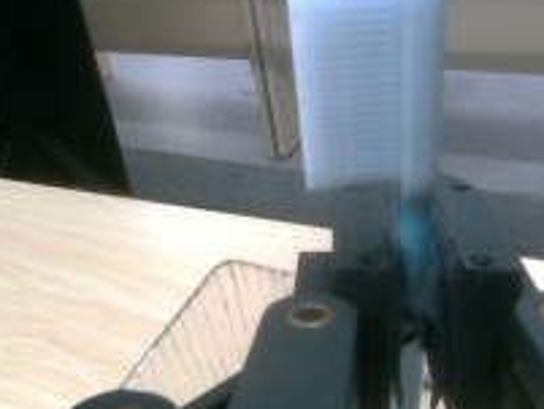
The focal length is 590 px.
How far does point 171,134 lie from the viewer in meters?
2.278

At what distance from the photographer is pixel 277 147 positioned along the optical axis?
1.948 metres

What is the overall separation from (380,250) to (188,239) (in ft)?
1.282

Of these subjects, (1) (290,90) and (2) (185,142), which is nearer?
(1) (290,90)

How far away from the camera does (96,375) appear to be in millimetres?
360

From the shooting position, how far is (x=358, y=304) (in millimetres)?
78

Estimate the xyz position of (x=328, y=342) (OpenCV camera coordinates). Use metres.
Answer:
(0.007, 0.015, 0.067)

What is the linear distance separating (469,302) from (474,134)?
1.987 meters

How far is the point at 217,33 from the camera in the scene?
1784 mm

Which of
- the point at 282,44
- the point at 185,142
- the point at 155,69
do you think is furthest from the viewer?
the point at 155,69

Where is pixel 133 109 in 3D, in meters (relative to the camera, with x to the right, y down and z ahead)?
(-0.567, -0.399, 2.537)

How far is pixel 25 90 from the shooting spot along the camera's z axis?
58.59 inches

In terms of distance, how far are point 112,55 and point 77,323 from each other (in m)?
2.880

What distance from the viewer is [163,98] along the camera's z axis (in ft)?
8.483

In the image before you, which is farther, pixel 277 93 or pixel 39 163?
pixel 277 93

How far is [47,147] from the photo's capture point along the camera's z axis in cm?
154.6

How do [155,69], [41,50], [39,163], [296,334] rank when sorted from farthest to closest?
1. [155,69]
2. [39,163]
3. [41,50]
4. [296,334]

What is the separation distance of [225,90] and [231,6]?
85.2 cm

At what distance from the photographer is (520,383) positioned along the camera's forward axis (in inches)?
2.70

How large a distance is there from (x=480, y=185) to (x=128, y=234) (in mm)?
1395

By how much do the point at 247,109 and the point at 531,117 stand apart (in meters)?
1.081

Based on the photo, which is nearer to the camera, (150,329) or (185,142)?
(150,329)

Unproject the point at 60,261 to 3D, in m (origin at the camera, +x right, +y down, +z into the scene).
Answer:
(-0.156, 0.042, 0.466)
